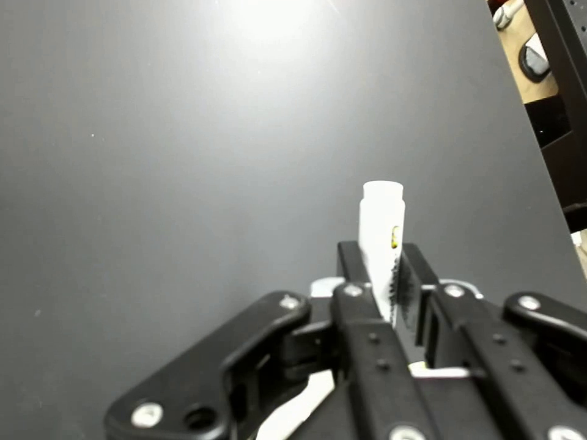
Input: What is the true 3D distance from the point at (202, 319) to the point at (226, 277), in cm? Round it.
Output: 3 cm
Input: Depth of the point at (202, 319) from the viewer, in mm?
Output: 294 mm
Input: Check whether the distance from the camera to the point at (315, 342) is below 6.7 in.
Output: yes
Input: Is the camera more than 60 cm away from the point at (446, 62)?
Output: no
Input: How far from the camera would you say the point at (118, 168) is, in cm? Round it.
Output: 31 cm
